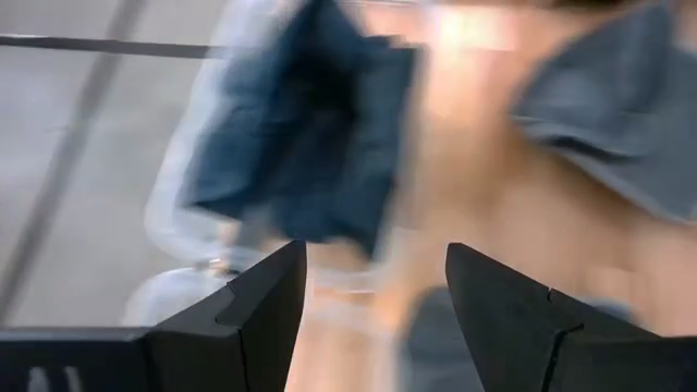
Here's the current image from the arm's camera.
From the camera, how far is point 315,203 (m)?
approx. 0.260 m
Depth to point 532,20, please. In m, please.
approx. 0.444 m
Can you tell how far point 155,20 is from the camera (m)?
approx. 1.715 m
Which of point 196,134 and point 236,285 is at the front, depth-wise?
point 236,285
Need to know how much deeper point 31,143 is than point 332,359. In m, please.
approx. 1.234 m
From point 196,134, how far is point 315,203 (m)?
approx. 0.111 m
